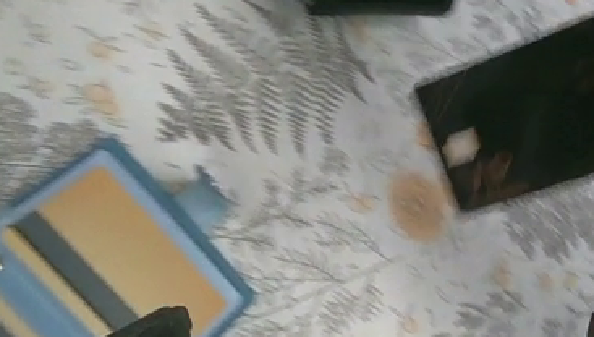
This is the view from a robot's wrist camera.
camera to the surface at [26, 332] longer than camera to the surface at [437, 230]? (yes/no) -> No
Quick one: the surface at [369, 83] nearer the lens than the surface at [217, 285]? (yes/no) -> No
At what distance from the camera does the surface at [133, 193] appear? -> Approx. 33 centimeters
camera to the surface at [52, 237] distance pls -> Approx. 30 centimeters
distance from camera to the surface at [5, 89]? -> Approx. 33 centimeters
